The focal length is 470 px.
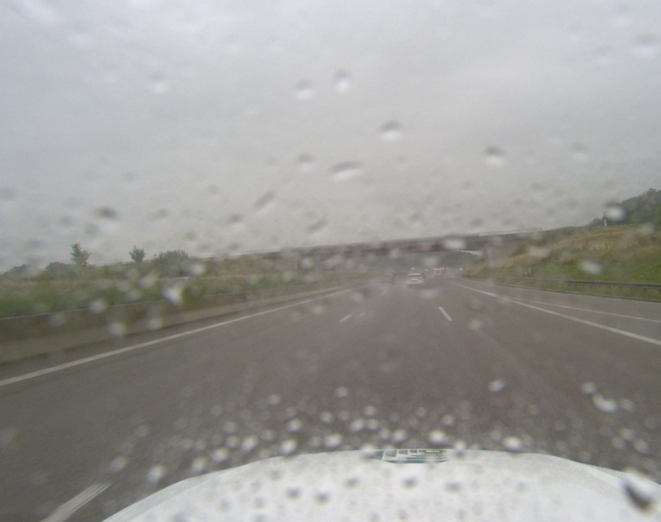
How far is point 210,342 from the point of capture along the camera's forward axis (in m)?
11.3

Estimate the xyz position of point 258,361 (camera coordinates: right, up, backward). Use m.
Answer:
(-1.19, -1.75, -8.64)

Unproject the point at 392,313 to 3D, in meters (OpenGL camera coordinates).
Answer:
(2.45, -1.97, -17.79)

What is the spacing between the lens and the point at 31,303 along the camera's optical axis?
10.5m

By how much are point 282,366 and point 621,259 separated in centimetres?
3626

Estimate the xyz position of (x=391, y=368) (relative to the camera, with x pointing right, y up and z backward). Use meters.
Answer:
(1.01, -1.69, -7.43)

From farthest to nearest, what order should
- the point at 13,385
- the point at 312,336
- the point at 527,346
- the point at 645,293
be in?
the point at 645,293
the point at 312,336
the point at 527,346
the point at 13,385

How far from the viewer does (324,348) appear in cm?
976

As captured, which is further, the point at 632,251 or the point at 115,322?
the point at 632,251

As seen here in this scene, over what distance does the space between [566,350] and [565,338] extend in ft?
5.81

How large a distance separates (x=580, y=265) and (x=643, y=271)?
13.1 m

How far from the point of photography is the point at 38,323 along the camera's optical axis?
1020 centimetres

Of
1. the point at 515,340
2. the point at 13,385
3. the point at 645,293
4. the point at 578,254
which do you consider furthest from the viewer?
the point at 578,254

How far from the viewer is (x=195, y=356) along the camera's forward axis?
9348 millimetres

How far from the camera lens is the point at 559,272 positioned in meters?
44.9

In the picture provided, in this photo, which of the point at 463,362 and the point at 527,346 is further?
the point at 527,346

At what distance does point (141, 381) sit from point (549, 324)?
10.2 metres

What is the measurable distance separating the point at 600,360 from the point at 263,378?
5.49 m

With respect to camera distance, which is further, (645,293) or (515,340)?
(645,293)

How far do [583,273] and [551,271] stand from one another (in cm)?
994

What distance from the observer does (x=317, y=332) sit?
42.3 ft

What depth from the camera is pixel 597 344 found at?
29.8 feet

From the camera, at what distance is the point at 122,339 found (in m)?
12.3
